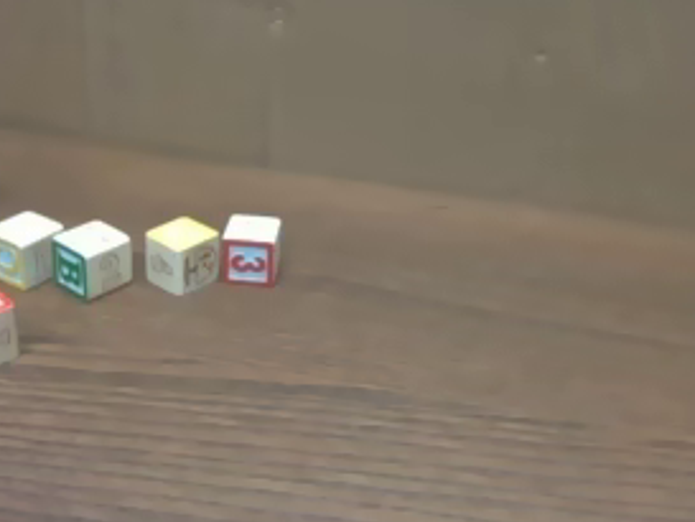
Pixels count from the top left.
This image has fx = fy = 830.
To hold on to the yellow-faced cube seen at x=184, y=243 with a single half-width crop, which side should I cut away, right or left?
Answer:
Right.
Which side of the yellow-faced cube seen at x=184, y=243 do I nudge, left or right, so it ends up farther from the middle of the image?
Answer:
Right.
